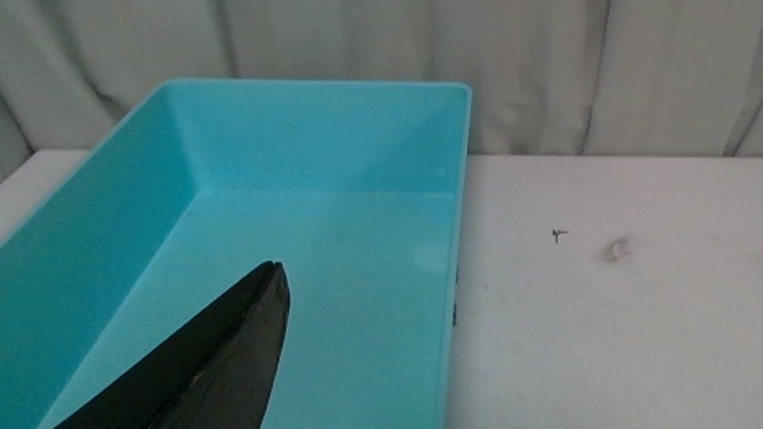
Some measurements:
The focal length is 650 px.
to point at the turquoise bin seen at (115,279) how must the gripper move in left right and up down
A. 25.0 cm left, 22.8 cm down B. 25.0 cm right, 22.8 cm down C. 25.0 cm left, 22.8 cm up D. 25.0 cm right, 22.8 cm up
A.
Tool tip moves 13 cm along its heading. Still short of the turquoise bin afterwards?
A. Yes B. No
A.
